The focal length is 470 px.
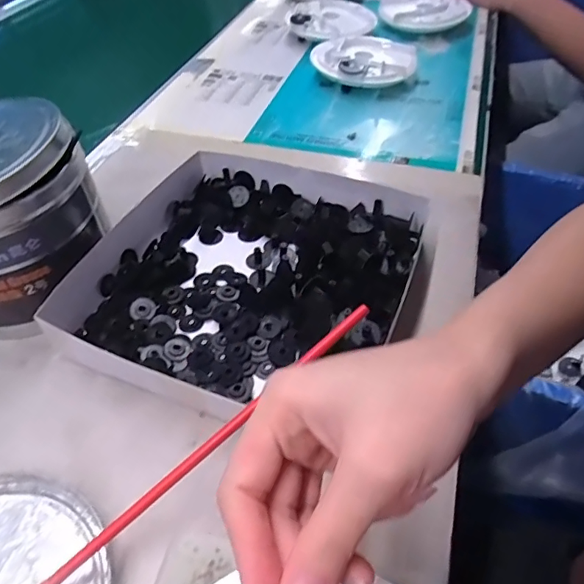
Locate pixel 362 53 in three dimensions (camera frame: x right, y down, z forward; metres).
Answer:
(0.086, -0.292, 0.581)

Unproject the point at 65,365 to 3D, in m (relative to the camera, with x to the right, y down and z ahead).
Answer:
(-0.148, 0.048, 0.311)

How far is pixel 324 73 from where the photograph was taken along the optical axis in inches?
21.74

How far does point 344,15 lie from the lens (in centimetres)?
67.3

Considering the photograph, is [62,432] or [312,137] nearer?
[62,432]

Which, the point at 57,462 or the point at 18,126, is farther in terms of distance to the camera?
the point at 18,126

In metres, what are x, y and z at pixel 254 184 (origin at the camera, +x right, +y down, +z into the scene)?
(-0.032, -0.092, 0.408)

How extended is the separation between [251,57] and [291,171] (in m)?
0.395

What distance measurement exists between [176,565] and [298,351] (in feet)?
0.471

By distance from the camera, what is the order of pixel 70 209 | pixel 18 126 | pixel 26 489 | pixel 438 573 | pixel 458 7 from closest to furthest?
pixel 438 573
pixel 26 489
pixel 18 126
pixel 70 209
pixel 458 7

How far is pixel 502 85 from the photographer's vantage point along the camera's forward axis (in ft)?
3.488

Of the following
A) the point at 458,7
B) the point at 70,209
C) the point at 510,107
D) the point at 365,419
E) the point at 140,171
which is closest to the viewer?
the point at 365,419

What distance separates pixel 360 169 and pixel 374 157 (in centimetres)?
1.9

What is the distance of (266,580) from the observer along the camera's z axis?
14.5 centimetres

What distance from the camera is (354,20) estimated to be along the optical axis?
2.207 ft

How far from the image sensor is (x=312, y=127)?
50.8 centimetres

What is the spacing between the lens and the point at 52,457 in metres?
0.270

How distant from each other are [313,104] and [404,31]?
0.241m

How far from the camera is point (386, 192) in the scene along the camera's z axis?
0.369 m

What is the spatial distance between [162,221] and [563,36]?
0.695 metres

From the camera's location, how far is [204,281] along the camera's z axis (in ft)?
1.179

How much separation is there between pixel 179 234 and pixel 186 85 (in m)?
0.306

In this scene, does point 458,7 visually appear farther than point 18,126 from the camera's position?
Yes
